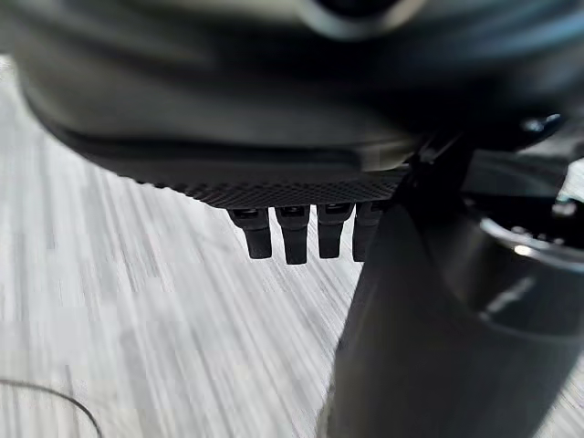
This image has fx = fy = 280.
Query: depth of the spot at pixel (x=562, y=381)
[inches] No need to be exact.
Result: 3
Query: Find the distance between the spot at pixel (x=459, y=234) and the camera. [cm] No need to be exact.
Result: 6
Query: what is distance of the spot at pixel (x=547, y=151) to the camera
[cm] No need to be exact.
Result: 7
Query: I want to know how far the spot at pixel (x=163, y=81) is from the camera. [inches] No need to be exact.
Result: 2
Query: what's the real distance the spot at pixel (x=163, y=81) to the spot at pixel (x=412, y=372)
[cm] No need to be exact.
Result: 9
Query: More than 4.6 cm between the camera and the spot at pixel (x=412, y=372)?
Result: Yep
